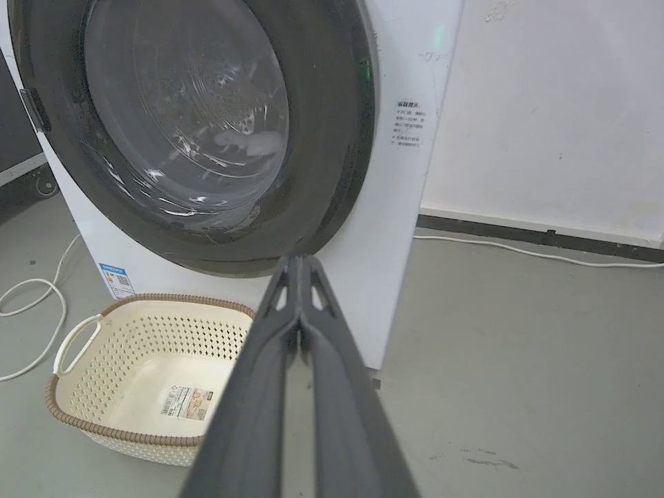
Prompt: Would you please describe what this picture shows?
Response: A gripper points toward a white front-loading washing machine with a dark round door, with an empty cream basket on the grey floor beside it.

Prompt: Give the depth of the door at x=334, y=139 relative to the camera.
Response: 34.0 centimeters

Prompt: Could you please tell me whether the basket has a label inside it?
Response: Yes, it does.

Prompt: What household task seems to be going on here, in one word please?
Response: Laundry

